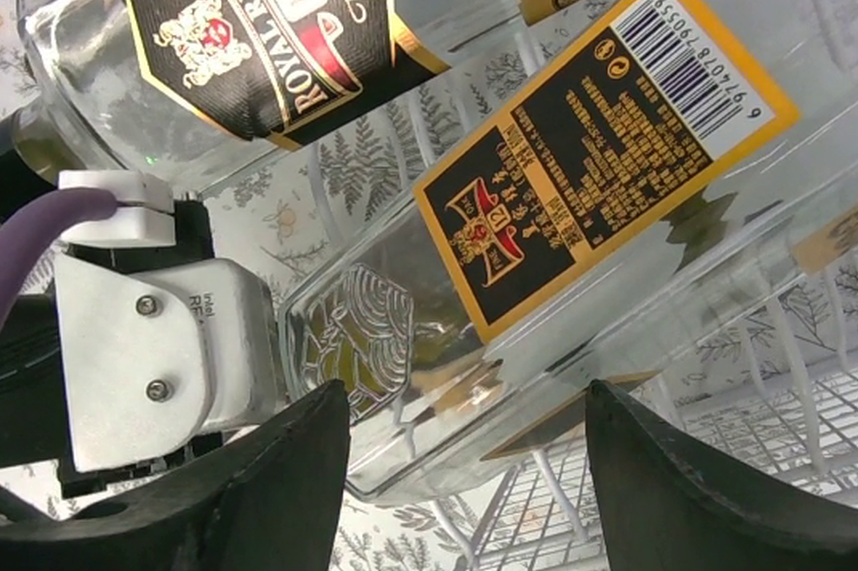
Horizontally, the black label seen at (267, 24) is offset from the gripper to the left.
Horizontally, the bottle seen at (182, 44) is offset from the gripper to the left.
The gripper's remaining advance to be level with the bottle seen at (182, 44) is 6.8 cm.
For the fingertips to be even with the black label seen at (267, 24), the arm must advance 6.7 cm.
